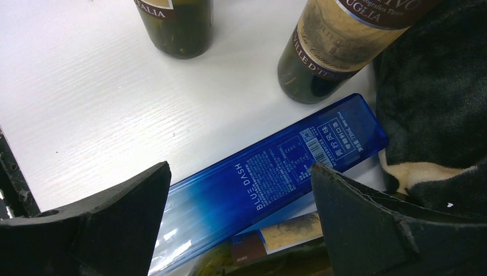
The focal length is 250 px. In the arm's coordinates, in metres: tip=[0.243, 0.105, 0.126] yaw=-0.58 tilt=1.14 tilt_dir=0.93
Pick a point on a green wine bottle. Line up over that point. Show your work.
Green wine bottle: pixel (176, 19)
Going straight down, the gripper lands at: (231, 176)
Offset right in the image ≈ -0.052 m
Offset up in the image ≈ 0.137 m
Image right, in the arm's axes = (cos(yaw), sin(yaw)) = (cos(-0.58), sin(-0.58)) = (0.836, -0.548)
Image up, in the arm's axes = (-sin(yaw), cos(yaw)) = (0.548, 0.836)
Move = offset right × image right + offset up × image up = -0.052 × (0.836, -0.548) + 0.137 × (0.548, 0.836) = (0.032, 0.143) m
Target = tip + move = (0.243, 0.105) + (0.032, 0.143) = (0.275, 0.248) m
Length of the move = √(0.032² + 0.143²) = 0.147 m
Lined up to begin with (within 0.02 m)? 0.147 ≥ 0.02, so no
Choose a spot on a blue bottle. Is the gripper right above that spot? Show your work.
Blue bottle: pixel (232, 194)
Going straight down, the gripper lands at: (231, 176)
Offset right in the image ≈ 0.001 m
Offset up in the image ≈ -0.015 m
Image right, in the arm's axes = (cos(yaw), sin(yaw)) = (cos(-0.58), sin(-0.58)) = (0.836, -0.548)
Image up, in the arm's axes = (-sin(yaw), cos(yaw)) = (0.548, 0.836)
Move = offset right × image right + offset up × image up = 0.001 × (0.836, -0.548) + (-0.015) × (0.548, 0.836) = (-0.007, -0.013) m
Target = tip + move = (0.243, 0.105) + (-0.007, -0.013) = (0.236, 0.092) m
Length of the move = √((-0.007)² + (-0.013)²) = 0.015 m
Lined up (within 0.02 m)? 0.015 < 0.02, so yes
